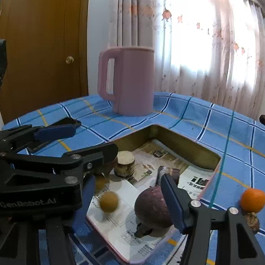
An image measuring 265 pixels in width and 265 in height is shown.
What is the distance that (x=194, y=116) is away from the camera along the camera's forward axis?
38.9cm

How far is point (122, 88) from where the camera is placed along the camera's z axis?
0.389 m

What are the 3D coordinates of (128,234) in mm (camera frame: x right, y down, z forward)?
(-4, 113, 123)

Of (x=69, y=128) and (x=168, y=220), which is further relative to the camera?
(x=69, y=128)

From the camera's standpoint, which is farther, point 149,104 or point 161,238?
point 149,104

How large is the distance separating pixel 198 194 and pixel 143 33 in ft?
3.432

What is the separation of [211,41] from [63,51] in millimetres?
1322

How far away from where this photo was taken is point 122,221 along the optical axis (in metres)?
0.138

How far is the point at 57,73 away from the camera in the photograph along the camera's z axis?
2.744 ft

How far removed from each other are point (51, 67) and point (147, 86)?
2.671 ft

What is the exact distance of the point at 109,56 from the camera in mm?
332

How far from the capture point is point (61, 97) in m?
0.935

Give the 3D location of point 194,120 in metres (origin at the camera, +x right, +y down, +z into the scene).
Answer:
(0.186, -0.037, 0.383)

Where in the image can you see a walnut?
(252, 219)

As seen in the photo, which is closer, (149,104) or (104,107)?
(149,104)

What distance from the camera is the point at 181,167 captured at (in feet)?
0.736

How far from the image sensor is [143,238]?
118 millimetres

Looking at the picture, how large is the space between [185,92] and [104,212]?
4.056 ft
